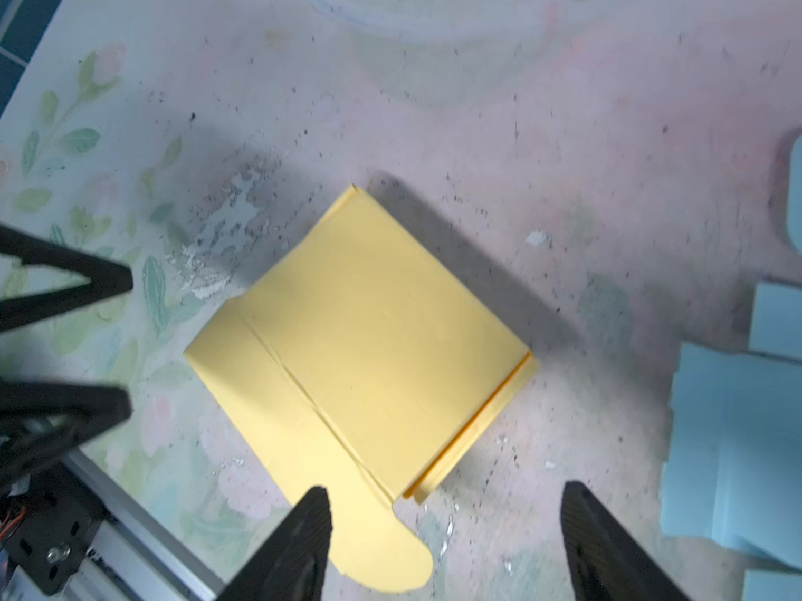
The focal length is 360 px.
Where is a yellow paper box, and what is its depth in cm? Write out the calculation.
Location: (360, 367)
Edges: (280, 488), (469, 292)
Apparent size = sqrt((469 - 280)**2 + (488 - 292)**2) = 272 px
True size ~ 14.0 cm
Depth = focal length * true size / apparent size = 360 * 14.0 / 272 = 18.5 cm
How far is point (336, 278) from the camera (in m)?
0.21
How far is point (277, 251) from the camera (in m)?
0.29
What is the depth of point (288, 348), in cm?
19.9
